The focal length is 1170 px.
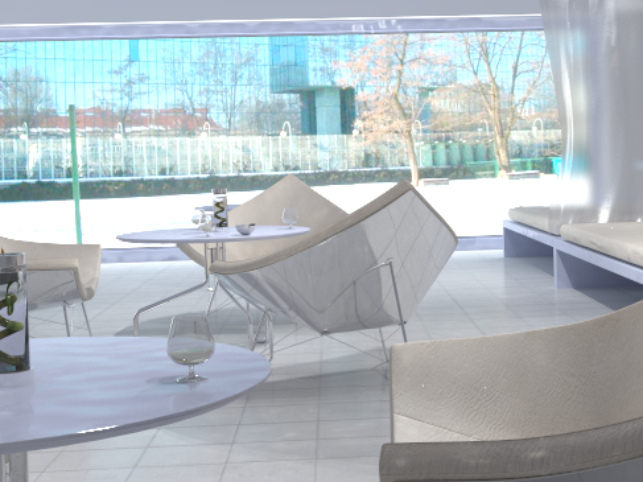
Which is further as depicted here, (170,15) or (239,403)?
(170,15)

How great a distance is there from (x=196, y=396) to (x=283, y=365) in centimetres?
327

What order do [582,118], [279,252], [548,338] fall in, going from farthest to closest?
1. [582,118]
2. [279,252]
3. [548,338]

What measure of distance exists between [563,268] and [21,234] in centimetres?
640

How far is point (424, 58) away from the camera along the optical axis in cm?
1154

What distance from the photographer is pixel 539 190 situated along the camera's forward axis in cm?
1163

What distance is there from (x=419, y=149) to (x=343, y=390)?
7.54 metres

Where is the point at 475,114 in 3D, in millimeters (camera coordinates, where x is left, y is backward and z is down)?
(-1542, -11579, -1266)

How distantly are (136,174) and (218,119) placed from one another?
965mm

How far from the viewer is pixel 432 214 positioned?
4121 millimetres

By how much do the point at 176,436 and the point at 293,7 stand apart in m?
6.61

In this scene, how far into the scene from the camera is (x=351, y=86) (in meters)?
11.6

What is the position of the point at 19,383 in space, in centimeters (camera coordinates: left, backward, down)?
(42, -170, 20)

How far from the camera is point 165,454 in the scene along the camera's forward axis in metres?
3.45

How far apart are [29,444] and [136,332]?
3704mm

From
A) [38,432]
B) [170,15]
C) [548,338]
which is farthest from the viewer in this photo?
[170,15]

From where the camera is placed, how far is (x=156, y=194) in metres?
11.7

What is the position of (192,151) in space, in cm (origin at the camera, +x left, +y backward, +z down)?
(126, -1163, -89)

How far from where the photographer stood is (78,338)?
7.01ft

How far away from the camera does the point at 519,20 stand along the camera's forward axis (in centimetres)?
989

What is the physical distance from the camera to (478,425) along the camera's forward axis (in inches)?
85.9

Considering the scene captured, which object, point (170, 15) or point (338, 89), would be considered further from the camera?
point (338, 89)

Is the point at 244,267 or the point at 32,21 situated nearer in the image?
the point at 244,267
